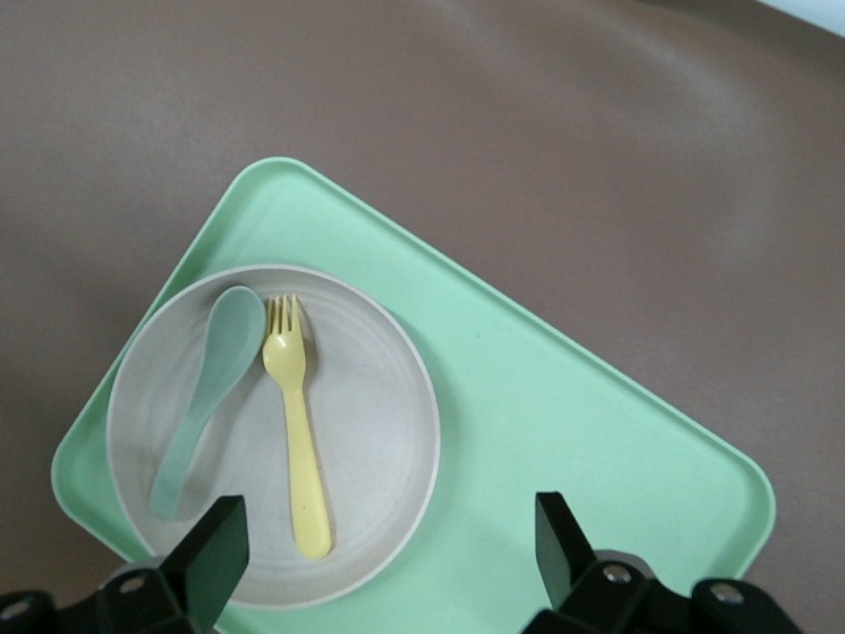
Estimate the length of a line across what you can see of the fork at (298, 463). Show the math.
True size ≈ 15.9 cm
Opposite edges: (276, 296), (312, 558)
Size in pixels = √((312 − 276)² + (558 − 296)²) = 264 px
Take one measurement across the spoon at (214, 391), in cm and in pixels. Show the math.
True size ≈ 14.8 cm
Opposite edges: (172, 520), (249, 288)
Size in pixels = √((249 − 172)² + (520 − 288)²) = 244 px
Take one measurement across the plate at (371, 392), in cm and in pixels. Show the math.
True size ≈ 19.4 cm
Opposite edges: (128, 349), (420, 516)
Size in pixels = √((420 − 128)² + (516 − 349)²) = 336 px
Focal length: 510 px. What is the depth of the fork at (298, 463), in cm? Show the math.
Depth = focal length × true size ÷ size in pixels = 510 × 15.9 ÷ 264 = 30.7 cm
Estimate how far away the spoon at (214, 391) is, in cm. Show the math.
Depth = focal length × true size ÷ size in pixels = 510 × 14.8 ÷ 244 = 30.9 cm
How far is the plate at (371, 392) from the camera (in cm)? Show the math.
Depth = focal length × true size ÷ size in pixels = 510 × 19.4 ÷ 336 = 29.4 cm
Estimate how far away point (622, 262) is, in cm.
30.8
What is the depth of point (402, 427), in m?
0.309
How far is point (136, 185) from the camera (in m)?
0.333
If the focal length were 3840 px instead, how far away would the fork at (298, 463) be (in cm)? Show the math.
Depth = focal length × true size ÷ size in pixels = 3840 × 15.9 ÷ 264 = 231.3 cm
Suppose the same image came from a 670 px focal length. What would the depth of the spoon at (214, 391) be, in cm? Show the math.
Depth = focal length × true size ÷ size in pixels = 670 × 14.8 ÷ 244 = 40.6 cm
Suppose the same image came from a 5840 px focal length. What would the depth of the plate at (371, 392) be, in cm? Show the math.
Depth = focal length × true size ÷ size in pixels = 5840 × 19.4 ÷ 336 = 337.2 cm
